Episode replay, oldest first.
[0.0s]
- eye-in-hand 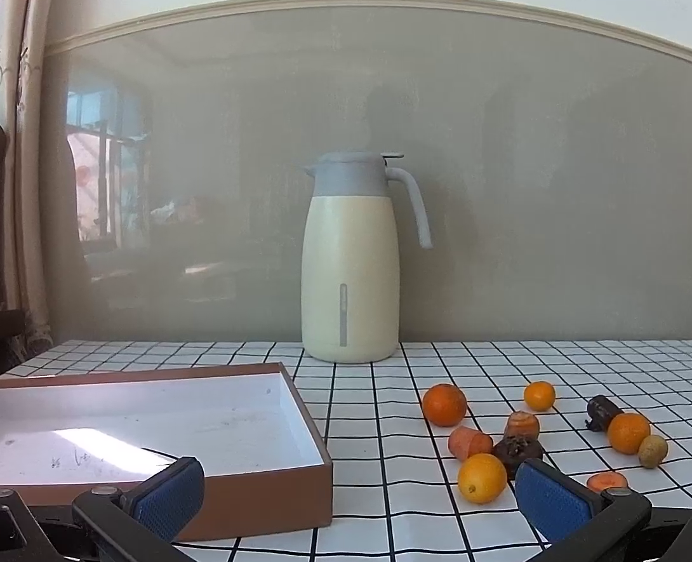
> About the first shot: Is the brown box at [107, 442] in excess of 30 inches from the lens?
No.
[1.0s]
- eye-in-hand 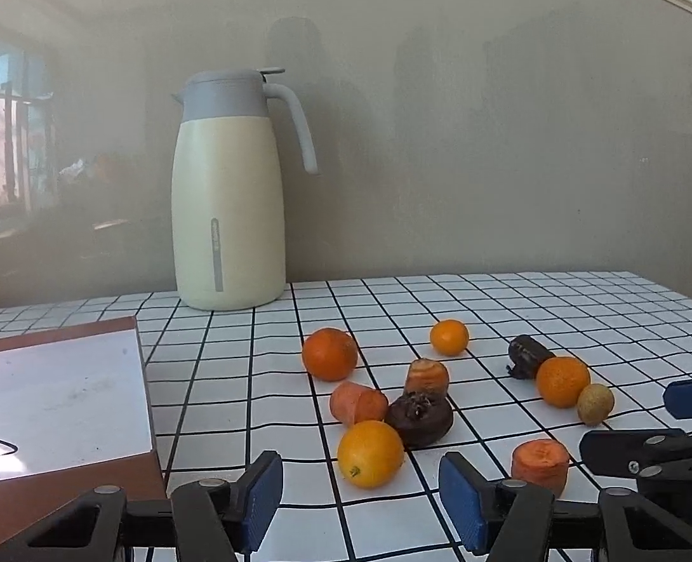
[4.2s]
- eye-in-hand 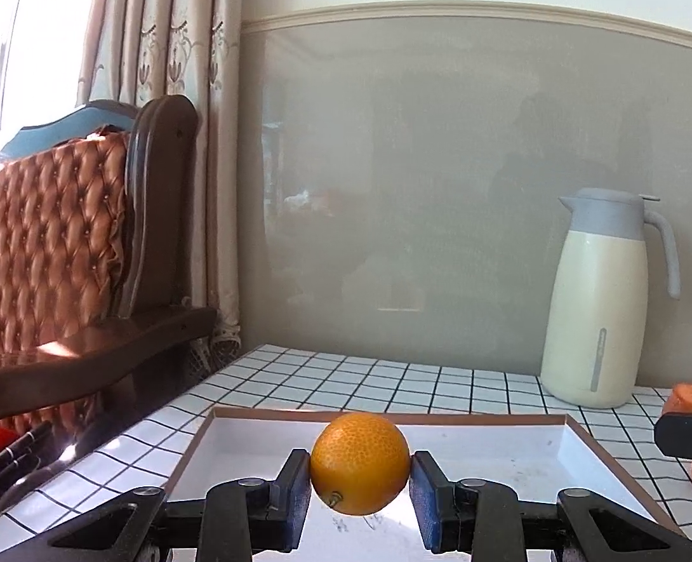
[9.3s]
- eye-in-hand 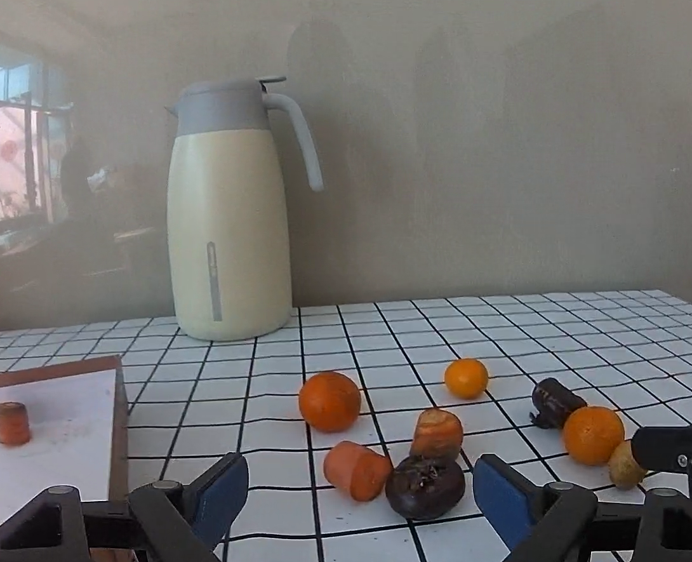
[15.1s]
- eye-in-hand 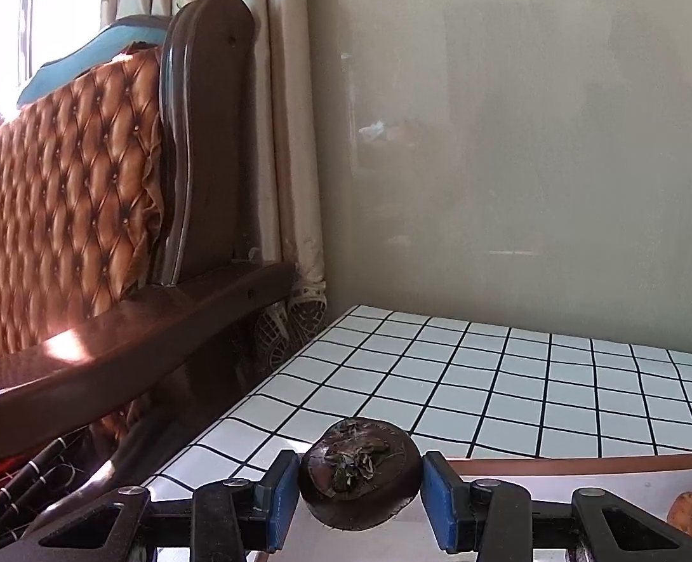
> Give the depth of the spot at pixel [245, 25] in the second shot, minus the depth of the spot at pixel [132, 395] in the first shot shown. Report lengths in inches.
5.8
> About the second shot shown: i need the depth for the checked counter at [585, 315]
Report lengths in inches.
19.5
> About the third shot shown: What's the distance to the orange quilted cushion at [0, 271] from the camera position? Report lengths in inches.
26.4
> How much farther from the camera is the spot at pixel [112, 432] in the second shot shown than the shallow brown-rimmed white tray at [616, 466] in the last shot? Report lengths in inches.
2.2
